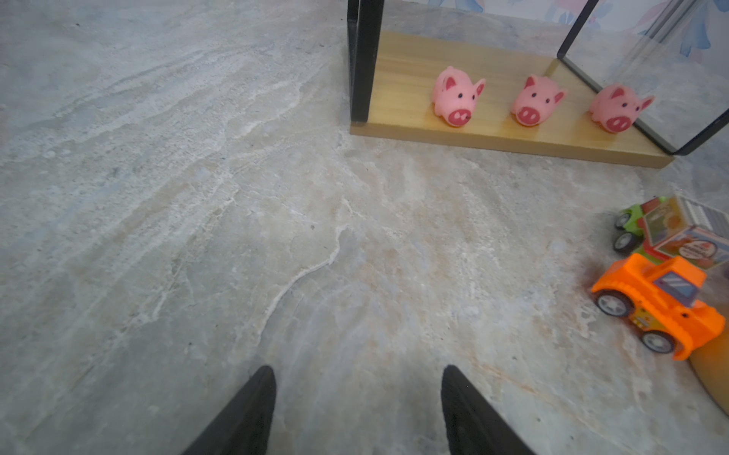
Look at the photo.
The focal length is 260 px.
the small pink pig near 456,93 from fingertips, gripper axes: 7.6 cm to the right, 8.9 cm up, 15.2 cm forward
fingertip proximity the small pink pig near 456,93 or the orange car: the orange car
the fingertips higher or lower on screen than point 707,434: higher
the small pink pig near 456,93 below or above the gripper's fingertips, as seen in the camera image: above
